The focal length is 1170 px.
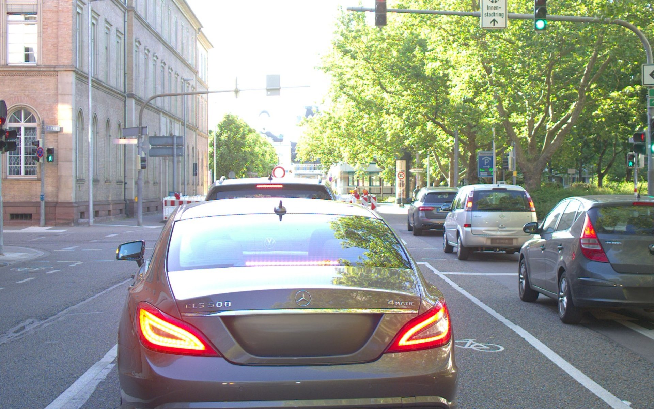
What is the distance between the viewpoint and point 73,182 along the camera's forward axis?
1744 inches

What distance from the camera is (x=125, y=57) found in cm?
5402

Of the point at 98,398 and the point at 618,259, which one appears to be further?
the point at 618,259

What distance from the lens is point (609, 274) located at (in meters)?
12.4

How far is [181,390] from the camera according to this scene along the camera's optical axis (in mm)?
5669

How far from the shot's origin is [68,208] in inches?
1742

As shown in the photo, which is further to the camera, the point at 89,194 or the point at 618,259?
the point at 89,194

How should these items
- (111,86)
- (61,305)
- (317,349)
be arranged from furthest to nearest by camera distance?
(111,86), (61,305), (317,349)

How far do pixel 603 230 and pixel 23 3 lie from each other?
35750mm

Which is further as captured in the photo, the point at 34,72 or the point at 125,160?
the point at 125,160

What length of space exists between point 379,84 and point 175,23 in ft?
42.5

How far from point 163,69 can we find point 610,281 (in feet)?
175

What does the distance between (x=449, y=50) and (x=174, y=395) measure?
49.3m

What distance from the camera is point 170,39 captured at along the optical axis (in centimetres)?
6672

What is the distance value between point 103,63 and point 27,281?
30.9 meters

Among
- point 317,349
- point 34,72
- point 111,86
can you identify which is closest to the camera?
point 317,349

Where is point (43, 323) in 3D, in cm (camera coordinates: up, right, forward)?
(-141, -326, 1351)

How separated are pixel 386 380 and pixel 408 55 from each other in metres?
65.7

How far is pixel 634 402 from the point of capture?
8.49 metres

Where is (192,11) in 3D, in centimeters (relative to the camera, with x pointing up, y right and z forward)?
(1239, -876, 7714)

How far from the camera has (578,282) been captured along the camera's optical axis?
13.1 metres

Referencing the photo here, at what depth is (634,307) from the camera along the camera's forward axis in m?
12.4

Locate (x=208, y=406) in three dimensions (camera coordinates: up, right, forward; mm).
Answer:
(-972, -553, 5548)
